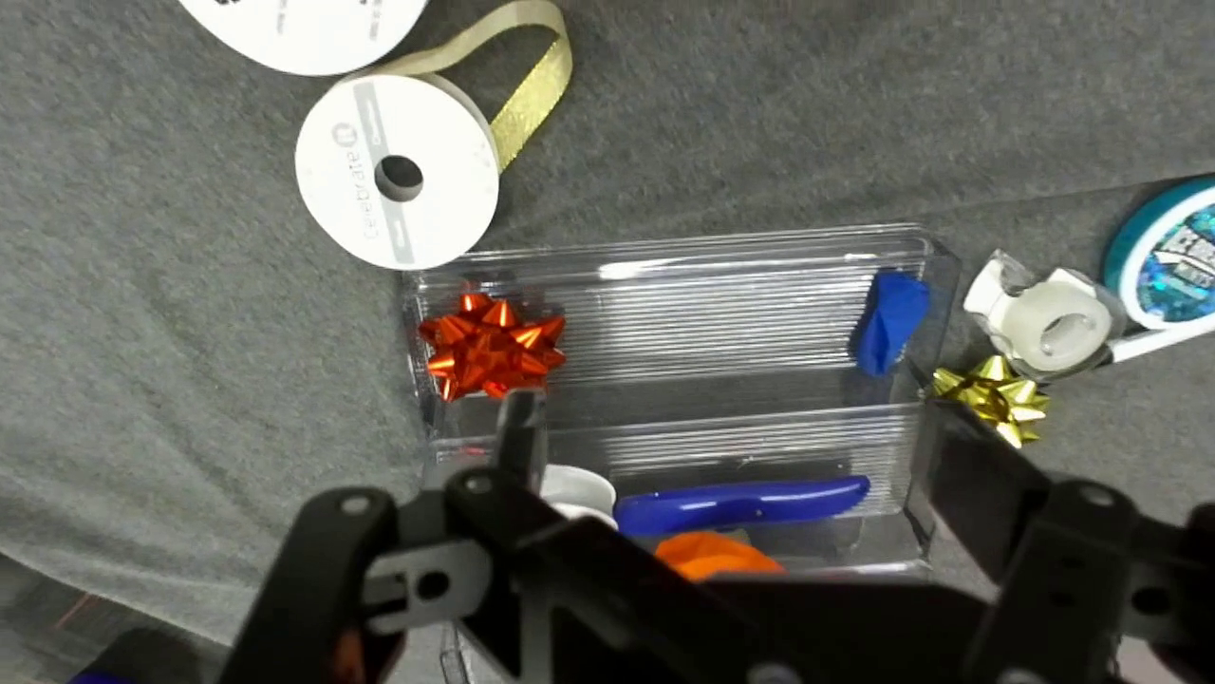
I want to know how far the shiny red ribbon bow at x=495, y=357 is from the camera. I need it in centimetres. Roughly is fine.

I'd estimate 33 cm.

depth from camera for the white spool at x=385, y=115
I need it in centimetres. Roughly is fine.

Its depth is about 28 cm.

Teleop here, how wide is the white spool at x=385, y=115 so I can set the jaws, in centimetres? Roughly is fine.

Around 8 cm across.

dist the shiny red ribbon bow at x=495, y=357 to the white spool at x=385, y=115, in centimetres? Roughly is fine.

About 12 cm, straight-line.

